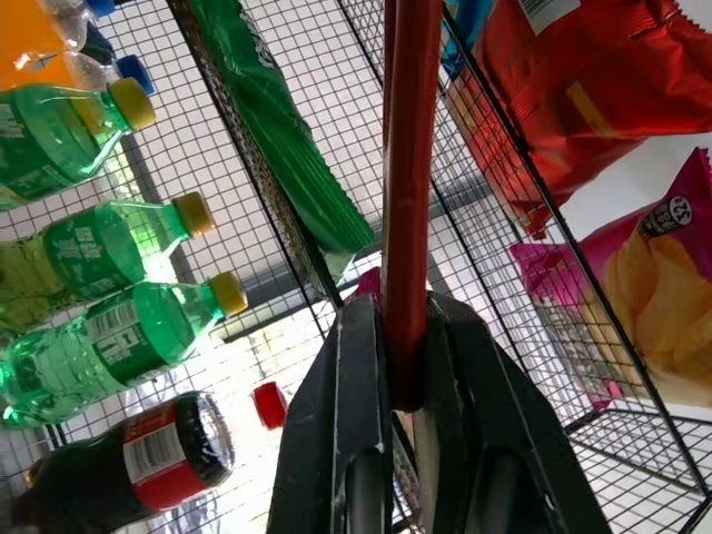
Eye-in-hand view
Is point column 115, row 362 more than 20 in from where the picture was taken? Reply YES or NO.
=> NO
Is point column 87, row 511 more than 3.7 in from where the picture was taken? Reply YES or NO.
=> YES
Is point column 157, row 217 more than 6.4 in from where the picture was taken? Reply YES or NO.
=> YES
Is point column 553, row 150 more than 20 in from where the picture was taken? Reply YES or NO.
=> NO
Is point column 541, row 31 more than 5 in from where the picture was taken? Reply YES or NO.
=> YES
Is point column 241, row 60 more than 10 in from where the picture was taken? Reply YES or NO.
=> NO
